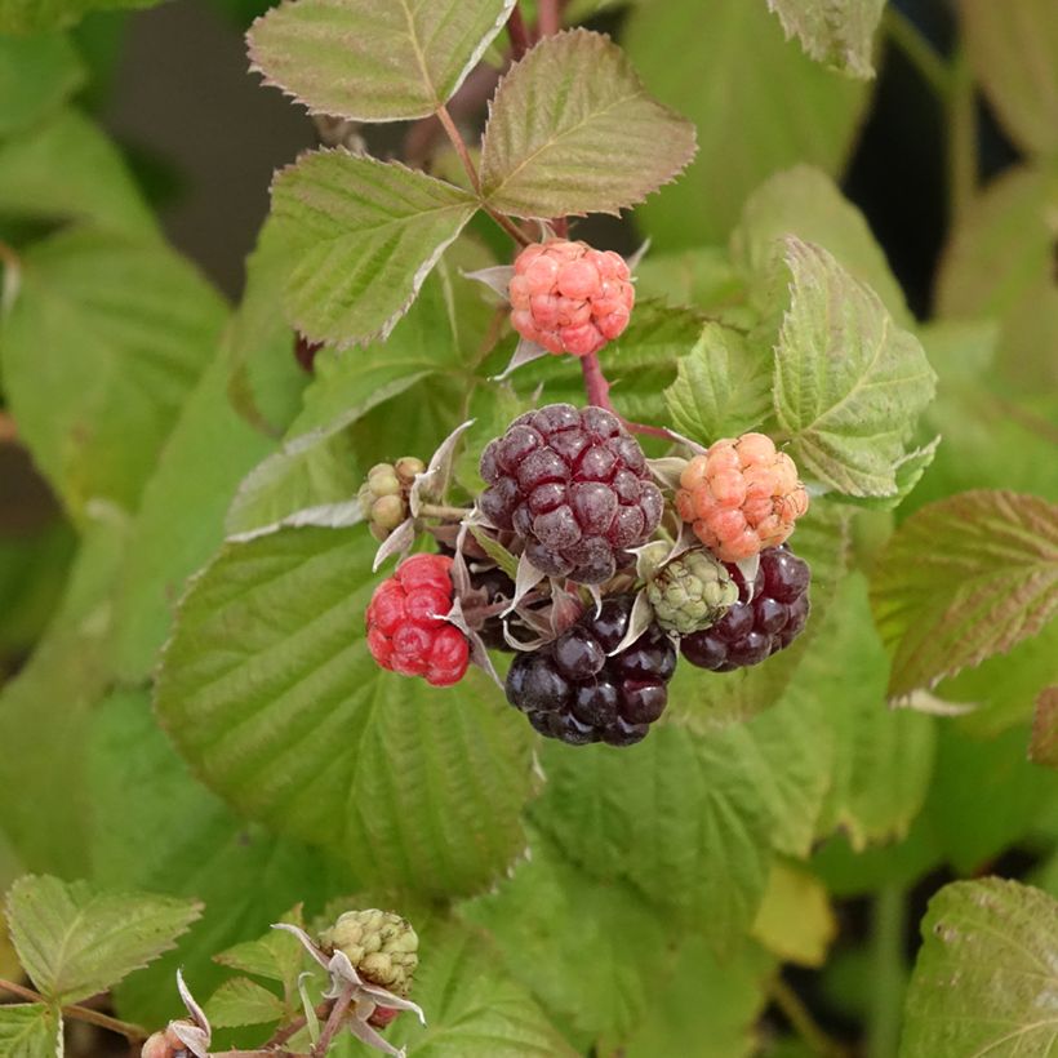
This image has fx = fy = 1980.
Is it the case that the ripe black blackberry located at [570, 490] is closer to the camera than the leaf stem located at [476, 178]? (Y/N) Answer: Y
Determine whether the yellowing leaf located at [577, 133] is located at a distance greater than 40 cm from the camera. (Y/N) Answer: N
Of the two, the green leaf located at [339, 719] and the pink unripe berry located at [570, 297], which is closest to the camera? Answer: pink unripe berry
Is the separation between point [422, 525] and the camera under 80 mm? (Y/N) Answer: N
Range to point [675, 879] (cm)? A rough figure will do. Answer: 24
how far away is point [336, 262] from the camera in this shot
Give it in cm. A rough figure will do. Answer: 20
